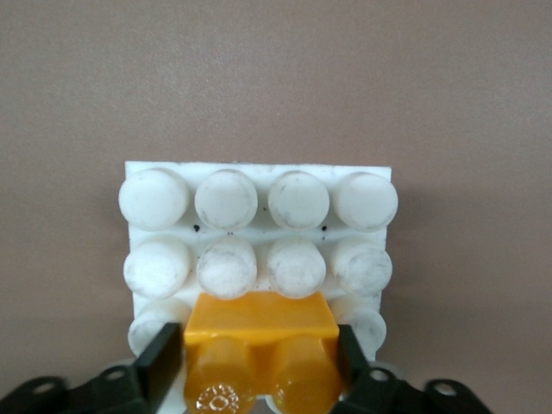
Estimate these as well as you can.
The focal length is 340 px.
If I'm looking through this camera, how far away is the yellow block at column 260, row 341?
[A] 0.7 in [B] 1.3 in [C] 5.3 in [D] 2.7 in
C
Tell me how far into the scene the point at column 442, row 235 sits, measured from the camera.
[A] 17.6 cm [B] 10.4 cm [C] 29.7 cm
A
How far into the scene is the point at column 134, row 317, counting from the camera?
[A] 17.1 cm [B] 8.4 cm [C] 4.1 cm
A
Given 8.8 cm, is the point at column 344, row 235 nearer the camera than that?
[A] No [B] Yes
A
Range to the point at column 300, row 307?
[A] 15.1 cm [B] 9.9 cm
A
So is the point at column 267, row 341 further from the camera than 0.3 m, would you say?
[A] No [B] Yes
A
